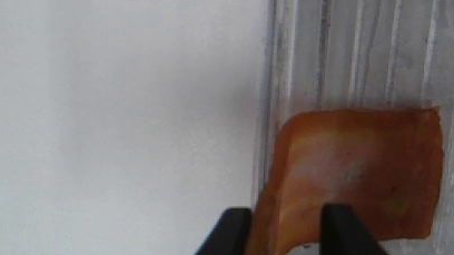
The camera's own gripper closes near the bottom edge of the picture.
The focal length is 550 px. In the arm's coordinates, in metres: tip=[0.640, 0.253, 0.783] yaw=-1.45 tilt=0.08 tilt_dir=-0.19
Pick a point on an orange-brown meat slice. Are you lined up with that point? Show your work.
Orange-brown meat slice: pixel (358, 169)
Where the gripper would land: (277, 162)
Offset right in the picture ≈ 0.026 m
Offset up in the picture ≈ -0.003 m
Picture right, in the arm's axes = (cos(yaw), sin(yaw)) = (cos(-1.45), sin(-1.45)) = (0.121, -0.993)
Picture up, in the arm's axes = (-sin(yaw), cos(yaw)) = (0.993, 0.121)
Move = offset right × picture right + offset up × picture up = 0.026 × (0.121, -0.993) + (-0.003) × (0.993, 0.121) = (0.000, -0.026) m
Target = tip + move = (0.640, 0.253) + (0.000, -0.026) = (0.640, 0.227) m
Distance to move = √(0.000² + (-0.026)²) = 0.026 m
Lined up (within 0.02 m)? 0.026 ≥ 0.02, so no
